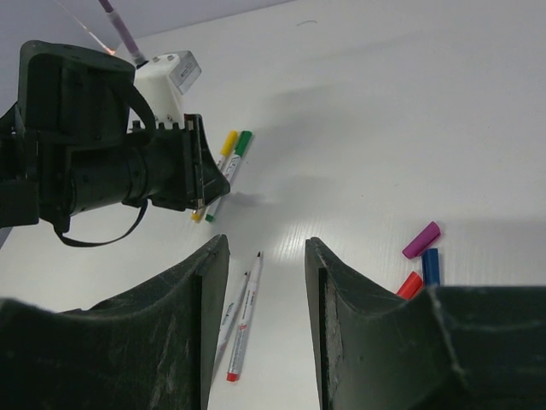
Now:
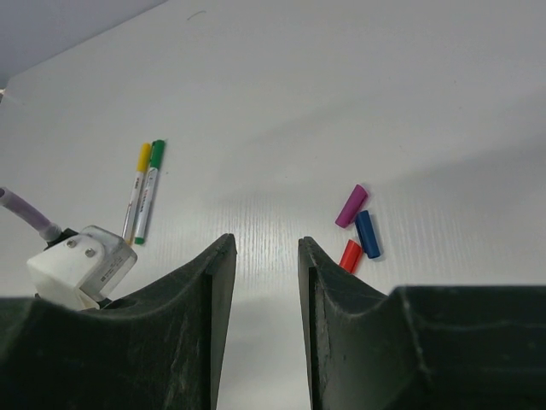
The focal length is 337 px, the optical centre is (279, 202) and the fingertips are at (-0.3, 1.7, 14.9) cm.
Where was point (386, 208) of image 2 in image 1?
[457, 251]
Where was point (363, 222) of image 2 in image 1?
[431, 258]
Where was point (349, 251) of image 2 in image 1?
[410, 282]
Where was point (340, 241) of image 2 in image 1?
[403, 271]
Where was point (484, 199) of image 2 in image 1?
out of view
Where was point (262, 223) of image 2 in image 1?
[327, 236]
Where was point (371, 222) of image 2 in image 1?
[439, 260]
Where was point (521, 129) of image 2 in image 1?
out of view
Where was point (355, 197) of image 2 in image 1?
[427, 233]
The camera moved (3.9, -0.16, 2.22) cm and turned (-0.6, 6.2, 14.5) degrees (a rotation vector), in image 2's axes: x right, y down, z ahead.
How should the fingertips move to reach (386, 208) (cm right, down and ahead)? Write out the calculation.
Same point in image 1: (457, 251)
Lens distortion: small
Corrected for the turn = (457, 251) rotated by (0.6, -6.2, -14.5) degrees = (419, 206)
Disparity in x = 419 − 386 = 33 px
Pixels from centre = 419 − 279 = 140 px
Depth = (focal length × move right − pixels from centre × move ahead) / disparity = (337 × 3.9 − 140 × 2.22) / 33 = (1314.3 − 310.8) / 33 = 1003.5 / 33 = 30.4 cm
Right of the camera = (x − centre x) × depth / focal length = (386 − 279) × 30.4 / 337 = 9.7 cm
Down from the camera = (y − centre y) × depth / focal length = (208 − 202) × 30.4 / 337 = 0.5 cm
From the fingertips = (right, down, depth) − fingertips = (9.7, 0.5, 30.4) − (-0.3, 1.7, 14.9) = (10.0, -1.2, 15.5) cm
Between the fingers? no
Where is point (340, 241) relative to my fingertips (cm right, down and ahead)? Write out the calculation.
Same point in image 1: (403, 271)
Lens distortion: small
Corrected for the turn = (403, 271) rotated by (0.6, -6.2, -14.5) degrees = (375, 238)
Disparity in x = 375 − 340 = 35 px
Pixels from centre = 375 − 279 = 96 px
Depth = (focal length × move right − pixels from centre × move ahead) / disparity = (337 × 3.9 − 96 × 2.22) / 35 = (1314.3 − 213.12) / 35 = 1101.18 / 35 = 31.5 cm
Right of the camera = (x − centre x) × depth / focal length = (340 − 279) × 31.5 / 337 = 5.7 cm
Down from the camera = (y − centre y) × depth / focal length = (241 − 202) × 31.5 / 337 = 3.6 cm
From the fingertips = (right, down, depth) − fingertips = (5.7, 3.6, 31.5) − (-0.3, 1.7, 14.9) = (6.0, 1.9, 16.6) cm
Between the fingers? no
